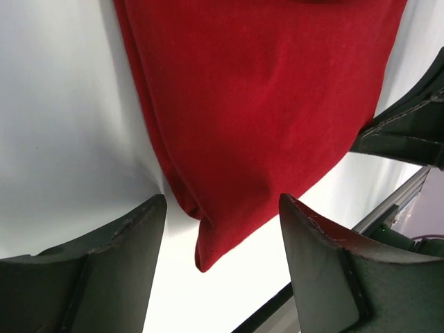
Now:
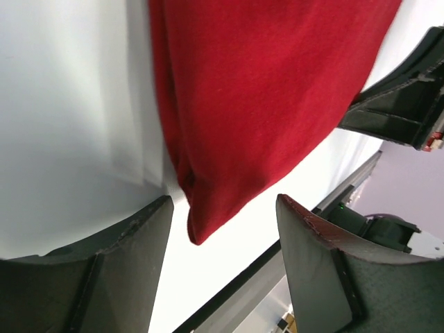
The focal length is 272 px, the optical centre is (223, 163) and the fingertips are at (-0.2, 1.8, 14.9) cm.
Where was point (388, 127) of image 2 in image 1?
[408, 149]
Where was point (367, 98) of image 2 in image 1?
[381, 123]
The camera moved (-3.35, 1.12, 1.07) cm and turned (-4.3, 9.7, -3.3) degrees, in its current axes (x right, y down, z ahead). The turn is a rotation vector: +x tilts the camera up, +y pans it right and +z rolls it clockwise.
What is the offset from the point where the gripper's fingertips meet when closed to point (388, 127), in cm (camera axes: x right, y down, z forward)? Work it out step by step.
Match in image 1: (408, 149)
Lens distortion: small
With the camera's turn undone = (408, 149) rotated by (4.3, -9.7, 3.3) degrees = (349, 139)
Shift in x = 349 − 388 = -39 px
Pixels from centre = 349 − 223 = 126 px
Depth = (focal length × move right − pixels from centre × move ahead) ÷ shift = (272 × (-3.35) − 126 × 1.07) ÷ (-39) = (-911.2 − 134.82) ÷ (-39) = -1046.02 ÷ (-39) = 26.8 cm
Right of the camera = (x − centre x) × depth ÷ focal length = (388 − 223) × 26.8 ÷ 272 = 16.3 cm
Down from the camera = (y − centre y) × depth ÷ focal length = (127 − 163) × 26.8 ÷ 272 = -3.5 cm
Offset = (right, down, depth) − fingertips = (16.3, -3.5, 26.8) − (-0.2, 1.8, 14.9) = (16.5, -5.3, 11.9) cm
Between the fingers? no
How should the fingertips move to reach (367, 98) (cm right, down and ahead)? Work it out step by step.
Match in image 1: (381, 123)
Lens distortion: small
With the camera's turn undone = (381, 123) rotated by (4.3, -9.7, 3.3) degrees = (328, 113)
Shift in x = 328 − 367 = -39 px
Pixels from centre = 328 − 223 = 105 px
Depth = (focal length × move right − pixels from centre × move ahead) ÷ shift = (272 × (-3.35) − 105 × 1.07) ÷ (-39) = (-911.2 − 112.35) ÷ (-39) = -1023.55 ÷ (-39) = 26.2 cm
Right of the camera = (x − centre x) × depth ÷ focal length = (367 − 223) × 26.2 ÷ 272 = 13.9 cm
Down from the camera = (y − centre y) × depth ÷ focal length = (98 − 163) × 26.2 ÷ 272 = -6.3 cm
Offset = (right, down, depth) − fingertips = (13.9, -6.3, 26.2) − (-0.2, 1.8, 14.9) = (14.1, -8.1, 11.3) cm
Between the fingers? no
